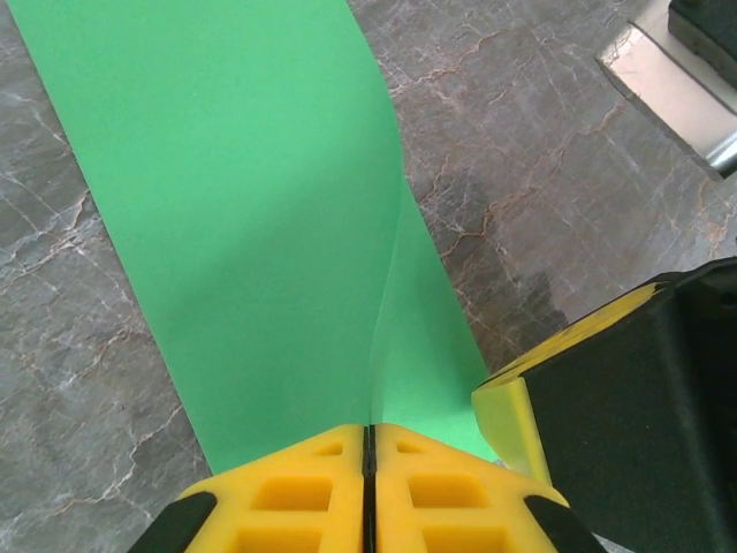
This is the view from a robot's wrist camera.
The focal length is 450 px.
Q: How far away from the viewer does the spot at (379,350) sit?
A. 29.9cm
B. 14.9cm
A: B. 14.9cm
Q: Could you estimate how far the spot at (486,83) is from the camera?
A. 35.8cm
B. 17.3cm
A: B. 17.3cm
Q: Is it the spot at (151,40) or the spot at (678,252) that's closer to the camera?
A. the spot at (151,40)
B. the spot at (678,252)
A: A. the spot at (151,40)
Q: If I'm looking through this camera, how far away is the spot at (127,401)?
A. 24.9cm
B. 6.5cm
C. 12.7cm
D. 3.3cm
A: C. 12.7cm
Q: depth from camera for the spot at (20,111)
A. 18.5cm
B. 12.7cm
A: B. 12.7cm
Q: What's the camera depth reading for the spot at (272,262)?
A. 22.5cm
B. 14.3cm
C. 5.7cm
D. 9.0cm
A: B. 14.3cm
